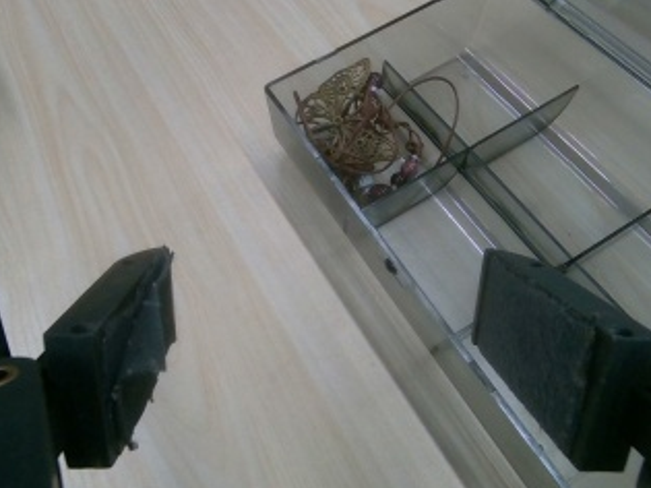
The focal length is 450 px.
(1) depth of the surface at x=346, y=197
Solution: 16.1 cm.
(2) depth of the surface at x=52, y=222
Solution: 20.9 cm.
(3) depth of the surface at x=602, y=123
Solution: 21.3 cm.
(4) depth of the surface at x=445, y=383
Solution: 18.0 cm.
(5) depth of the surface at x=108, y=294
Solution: 7.3 cm.
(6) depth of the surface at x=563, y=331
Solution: 7.7 cm.
